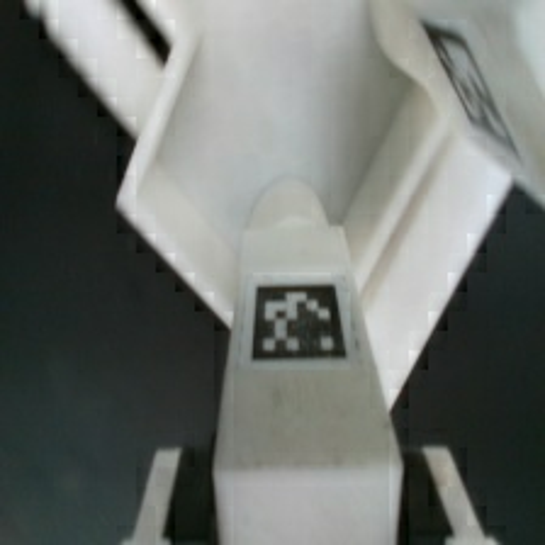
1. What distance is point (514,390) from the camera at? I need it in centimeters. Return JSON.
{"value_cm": 17.3}
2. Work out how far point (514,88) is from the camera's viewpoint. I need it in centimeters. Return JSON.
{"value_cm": 6.1}
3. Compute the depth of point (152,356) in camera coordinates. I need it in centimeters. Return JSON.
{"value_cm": 16.0}
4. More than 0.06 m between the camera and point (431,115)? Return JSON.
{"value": true}
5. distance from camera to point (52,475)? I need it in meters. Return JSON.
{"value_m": 0.170}
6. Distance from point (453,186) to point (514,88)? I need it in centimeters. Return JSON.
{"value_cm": 5.9}
